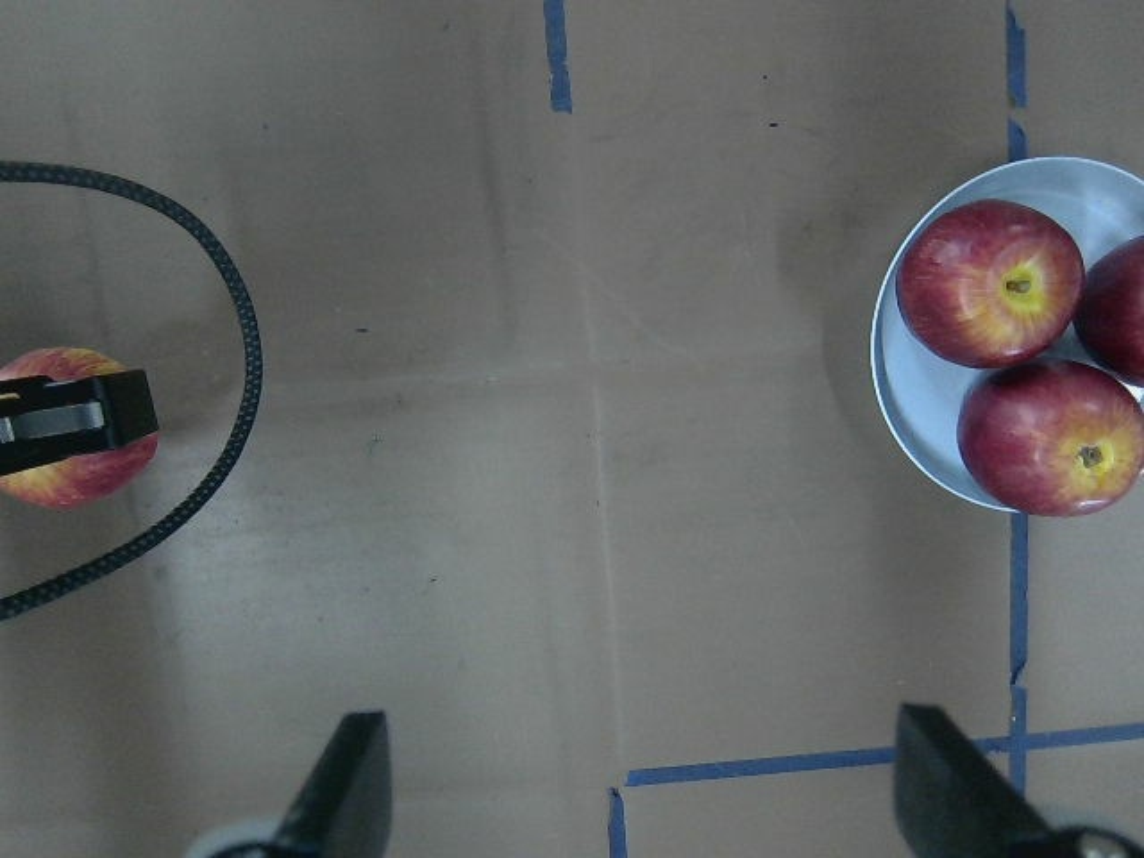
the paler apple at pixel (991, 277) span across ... 8 cm
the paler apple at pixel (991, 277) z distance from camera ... 37 cm
